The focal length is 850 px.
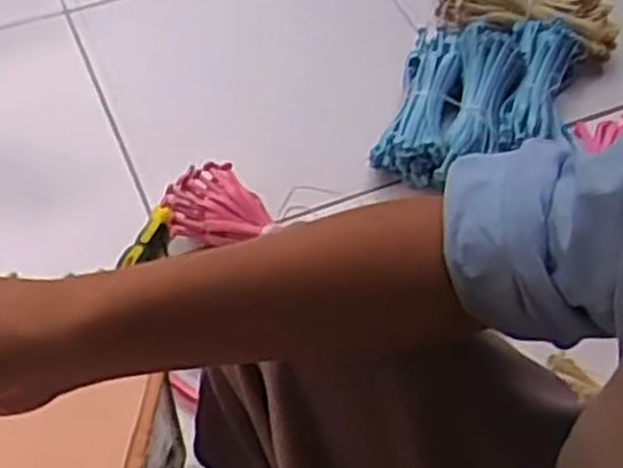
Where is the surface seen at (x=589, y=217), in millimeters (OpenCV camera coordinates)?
(105, -6, 321)

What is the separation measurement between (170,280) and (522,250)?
0.14 m

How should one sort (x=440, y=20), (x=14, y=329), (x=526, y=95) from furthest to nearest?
(x=440, y=20), (x=526, y=95), (x=14, y=329)

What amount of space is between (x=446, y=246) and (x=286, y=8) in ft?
2.63

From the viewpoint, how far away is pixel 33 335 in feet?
0.88

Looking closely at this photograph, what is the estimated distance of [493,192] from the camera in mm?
364

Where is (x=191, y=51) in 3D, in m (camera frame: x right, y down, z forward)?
(-0.158, -0.240, 1.109)

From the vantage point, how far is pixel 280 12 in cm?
111.0

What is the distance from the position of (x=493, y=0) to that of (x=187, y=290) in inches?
31.43

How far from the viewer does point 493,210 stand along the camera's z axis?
1.180 ft

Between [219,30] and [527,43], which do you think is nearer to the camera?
[527,43]

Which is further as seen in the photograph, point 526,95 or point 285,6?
point 285,6

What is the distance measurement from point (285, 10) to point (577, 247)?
847mm

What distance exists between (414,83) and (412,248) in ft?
1.97

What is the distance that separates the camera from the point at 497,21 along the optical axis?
99.7 centimetres

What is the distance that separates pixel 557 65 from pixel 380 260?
2.115ft

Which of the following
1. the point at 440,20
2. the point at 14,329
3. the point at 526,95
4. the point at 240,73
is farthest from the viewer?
the point at 240,73

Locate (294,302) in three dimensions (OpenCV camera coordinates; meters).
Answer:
(-0.007, 0.027, 0.333)

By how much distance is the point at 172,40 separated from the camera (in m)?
1.09

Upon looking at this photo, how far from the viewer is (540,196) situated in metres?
0.35

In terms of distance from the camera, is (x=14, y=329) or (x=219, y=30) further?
(x=219, y=30)

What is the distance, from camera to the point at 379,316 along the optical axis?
35.7cm

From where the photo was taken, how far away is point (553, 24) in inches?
37.39
